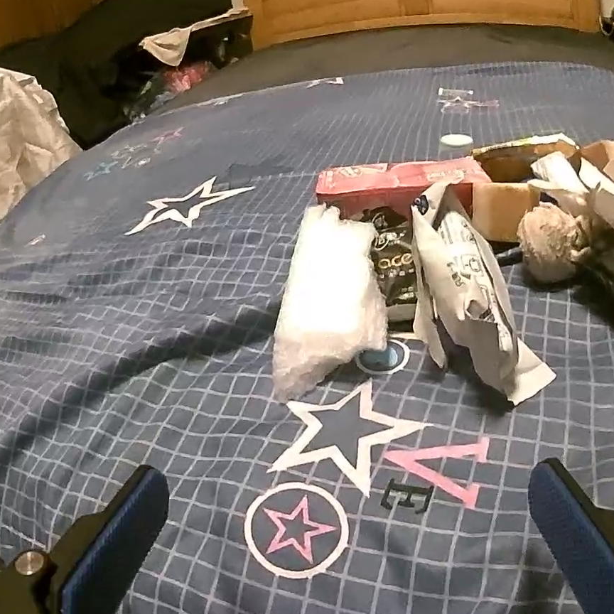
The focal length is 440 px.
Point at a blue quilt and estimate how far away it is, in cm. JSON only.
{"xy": [351, 573], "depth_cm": 14.8}
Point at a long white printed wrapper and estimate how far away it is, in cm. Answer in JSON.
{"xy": [461, 291], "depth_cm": 18.7}
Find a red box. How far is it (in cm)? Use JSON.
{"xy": [354, 188], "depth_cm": 30.4}
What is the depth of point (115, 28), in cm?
121.1
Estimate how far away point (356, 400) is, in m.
0.207
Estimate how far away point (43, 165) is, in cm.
100.1
